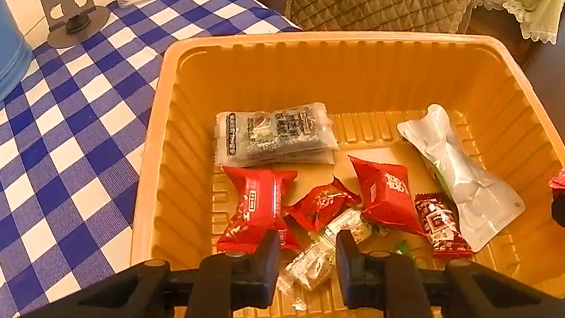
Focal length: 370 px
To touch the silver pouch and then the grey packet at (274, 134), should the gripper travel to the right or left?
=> left
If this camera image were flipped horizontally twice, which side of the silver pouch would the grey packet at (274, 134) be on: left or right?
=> left
